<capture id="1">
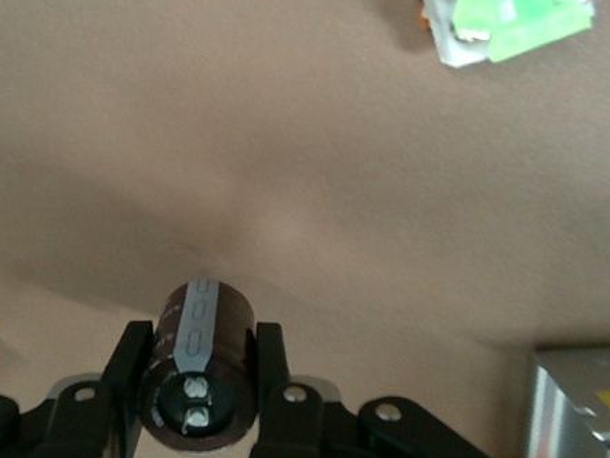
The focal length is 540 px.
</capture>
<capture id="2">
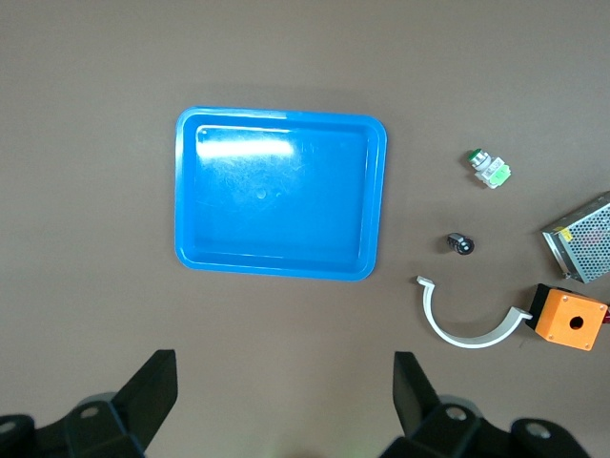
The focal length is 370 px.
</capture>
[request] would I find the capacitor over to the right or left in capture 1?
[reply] Left
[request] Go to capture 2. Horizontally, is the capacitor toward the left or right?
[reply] Right
